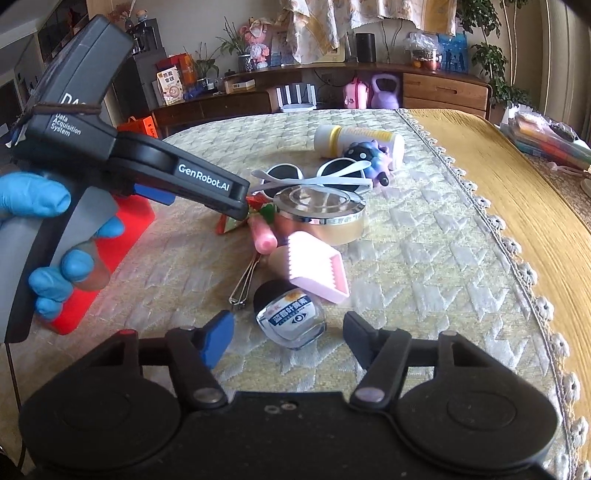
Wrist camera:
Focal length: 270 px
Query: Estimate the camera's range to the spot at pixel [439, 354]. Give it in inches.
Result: approx. 2.8 inches
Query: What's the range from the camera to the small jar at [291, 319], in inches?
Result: approx. 6.1 inches
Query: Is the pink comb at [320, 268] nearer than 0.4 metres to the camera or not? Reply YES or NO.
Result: YES
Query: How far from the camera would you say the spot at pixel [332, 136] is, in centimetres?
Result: approx. 30.6 centimetres
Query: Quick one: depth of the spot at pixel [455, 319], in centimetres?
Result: approx. 15.3 centimetres
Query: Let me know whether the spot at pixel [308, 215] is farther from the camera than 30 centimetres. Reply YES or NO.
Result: NO
